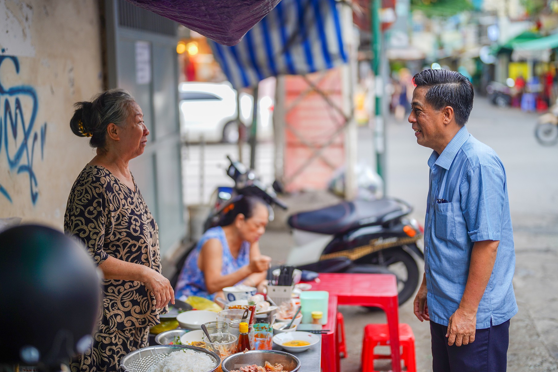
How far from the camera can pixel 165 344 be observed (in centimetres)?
251

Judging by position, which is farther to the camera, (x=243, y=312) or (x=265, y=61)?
(x=265, y=61)

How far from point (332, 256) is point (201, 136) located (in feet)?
12.6

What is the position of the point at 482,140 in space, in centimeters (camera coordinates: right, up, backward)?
(633, 140, -1701)

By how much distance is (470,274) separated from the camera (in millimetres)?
2239

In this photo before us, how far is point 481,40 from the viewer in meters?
42.7

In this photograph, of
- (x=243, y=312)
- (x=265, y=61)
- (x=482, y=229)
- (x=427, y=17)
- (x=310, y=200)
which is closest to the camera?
(x=482, y=229)

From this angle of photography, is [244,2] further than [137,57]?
No

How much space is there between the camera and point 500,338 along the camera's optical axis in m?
2.32

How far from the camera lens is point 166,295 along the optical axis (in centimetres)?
230

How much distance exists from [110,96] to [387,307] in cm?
218

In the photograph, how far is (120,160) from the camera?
8.04 ft

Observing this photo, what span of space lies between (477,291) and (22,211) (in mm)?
2581

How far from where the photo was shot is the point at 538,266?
6.25 m

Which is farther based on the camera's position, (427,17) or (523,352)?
(427,17)

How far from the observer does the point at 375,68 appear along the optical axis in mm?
7520

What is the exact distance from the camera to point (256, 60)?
696 centimetres

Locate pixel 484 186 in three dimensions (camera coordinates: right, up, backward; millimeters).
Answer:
(831, -1, -2214)

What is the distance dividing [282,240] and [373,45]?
9.80 ft

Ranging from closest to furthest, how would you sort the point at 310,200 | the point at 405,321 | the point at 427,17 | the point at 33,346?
the point at 33,346 → the point at 405,321 → the point at 310,200 → the point at 427,17

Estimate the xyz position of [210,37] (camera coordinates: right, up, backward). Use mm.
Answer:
(-364, 789, -2904)

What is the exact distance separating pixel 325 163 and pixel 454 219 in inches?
258

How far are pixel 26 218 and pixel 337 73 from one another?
617 centimetres
